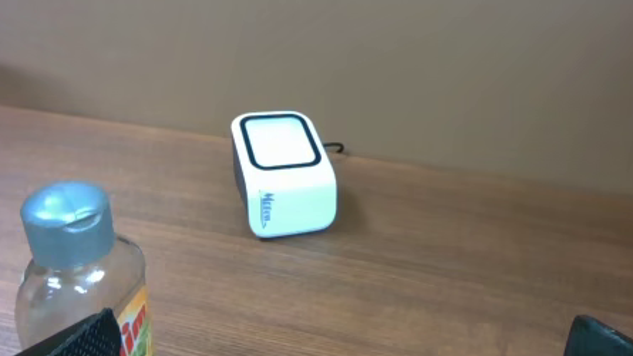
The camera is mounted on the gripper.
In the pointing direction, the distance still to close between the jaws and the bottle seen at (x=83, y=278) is 77 mm.
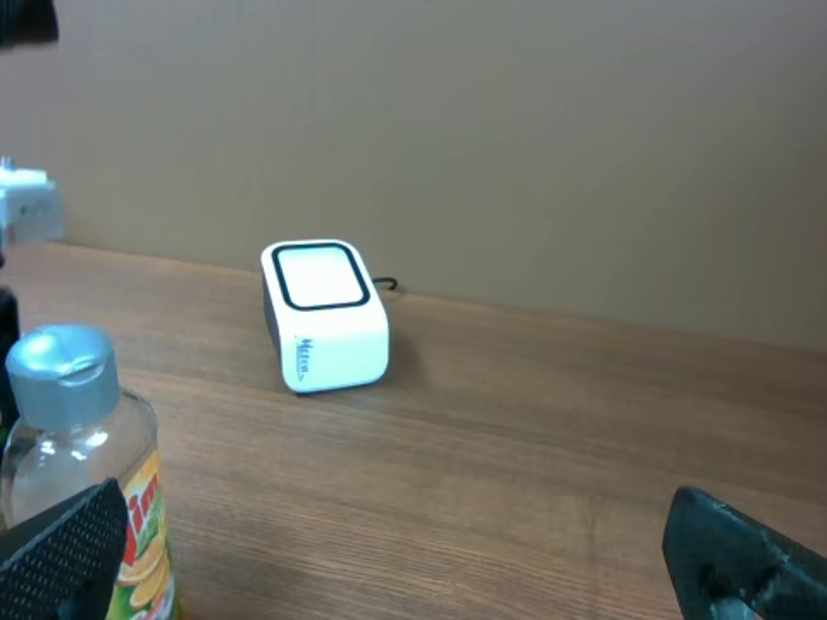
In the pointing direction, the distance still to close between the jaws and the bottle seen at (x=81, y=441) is 77 mm.
